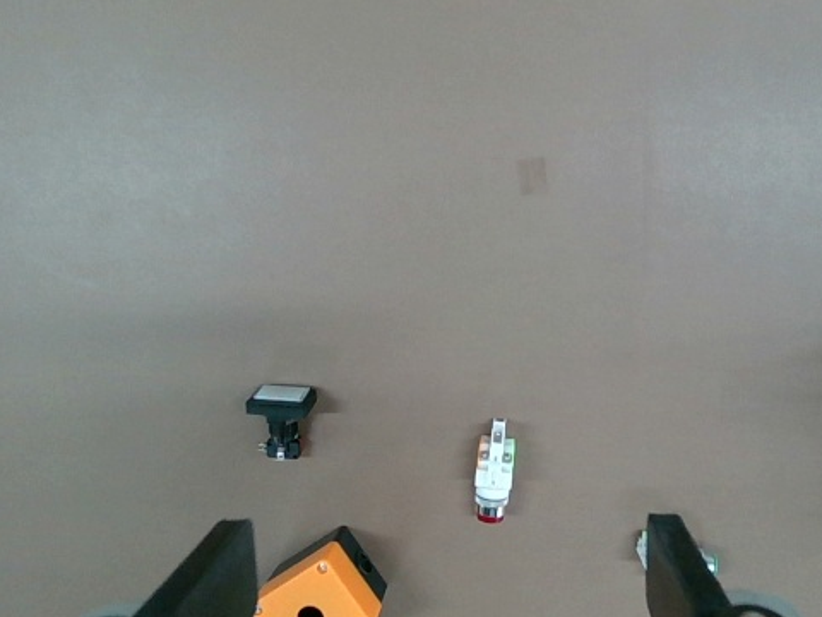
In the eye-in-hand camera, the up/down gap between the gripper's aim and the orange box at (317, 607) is 22.5 cm down.
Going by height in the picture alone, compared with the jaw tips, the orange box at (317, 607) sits lower.
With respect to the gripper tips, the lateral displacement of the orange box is 13.1 cm to the left.
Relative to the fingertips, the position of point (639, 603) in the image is lower.
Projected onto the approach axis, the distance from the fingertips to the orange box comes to 33.7 cm.
